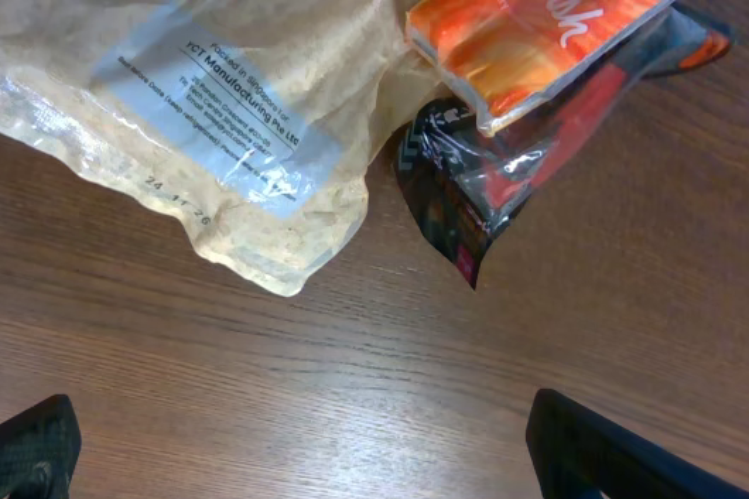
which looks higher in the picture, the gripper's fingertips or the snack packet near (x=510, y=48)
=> the snack packet near (x=510, y=48)
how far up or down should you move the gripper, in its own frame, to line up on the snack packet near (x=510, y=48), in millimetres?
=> up by 68 millimetres
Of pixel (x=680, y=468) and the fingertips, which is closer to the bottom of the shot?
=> pixel (x=680, y=468)
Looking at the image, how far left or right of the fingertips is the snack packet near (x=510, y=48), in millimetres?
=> right by 62 millimetres
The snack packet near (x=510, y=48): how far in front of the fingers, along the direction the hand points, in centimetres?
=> 8.0 centimetres
